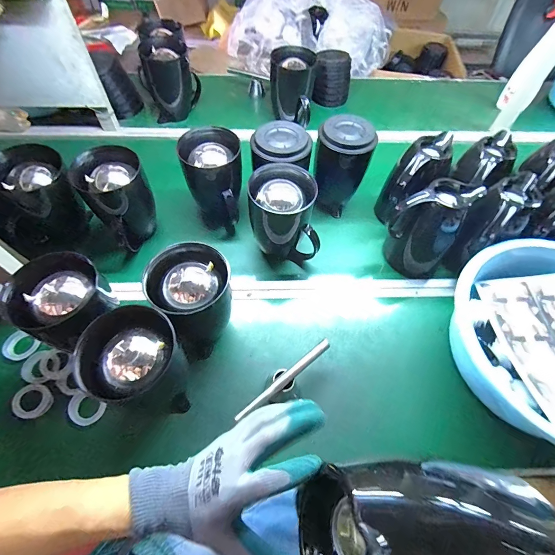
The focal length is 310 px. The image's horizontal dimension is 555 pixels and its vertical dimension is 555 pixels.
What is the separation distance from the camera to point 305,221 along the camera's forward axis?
2.033 feet

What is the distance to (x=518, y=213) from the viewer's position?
23.87 inches

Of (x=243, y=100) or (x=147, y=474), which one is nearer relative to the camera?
(x=147, y=474)

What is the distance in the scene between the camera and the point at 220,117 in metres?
1.183

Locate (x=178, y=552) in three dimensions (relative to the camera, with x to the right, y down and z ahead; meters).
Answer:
(-0.124, 0.344, 0.390)

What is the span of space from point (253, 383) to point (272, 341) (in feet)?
0.284

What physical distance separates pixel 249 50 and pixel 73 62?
1.053 m

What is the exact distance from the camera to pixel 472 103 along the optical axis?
1.096m

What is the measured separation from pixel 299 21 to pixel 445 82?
2.741 feet

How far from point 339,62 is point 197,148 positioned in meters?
0.640

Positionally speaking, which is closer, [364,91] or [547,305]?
[547,305]

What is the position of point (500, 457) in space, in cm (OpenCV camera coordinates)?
(37.5, 30.3, 52.3)

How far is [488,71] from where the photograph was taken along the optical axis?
1.616 meters

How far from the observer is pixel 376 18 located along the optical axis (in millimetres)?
1386

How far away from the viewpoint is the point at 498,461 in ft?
1.713

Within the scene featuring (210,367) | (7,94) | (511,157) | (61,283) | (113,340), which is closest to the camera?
(113,340)

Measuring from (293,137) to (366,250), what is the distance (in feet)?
1.036

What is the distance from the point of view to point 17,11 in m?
0.697

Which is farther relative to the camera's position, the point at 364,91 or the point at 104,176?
the point at 364,91

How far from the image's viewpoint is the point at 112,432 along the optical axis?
0.531 m

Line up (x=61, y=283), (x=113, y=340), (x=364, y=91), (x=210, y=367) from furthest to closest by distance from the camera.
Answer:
(x=364, y=91)
(x=210, y=367)
(x=61, y=283)
(x=113, y=340)

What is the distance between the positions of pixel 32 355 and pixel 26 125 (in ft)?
2.388

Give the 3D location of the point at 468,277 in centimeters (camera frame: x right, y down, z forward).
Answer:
(34.6, 0.0, 56.4)
